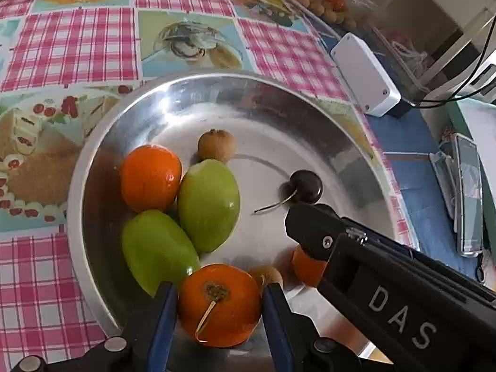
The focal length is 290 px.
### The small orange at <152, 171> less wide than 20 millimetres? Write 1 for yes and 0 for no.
0

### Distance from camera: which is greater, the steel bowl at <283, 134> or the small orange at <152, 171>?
The steel bowl

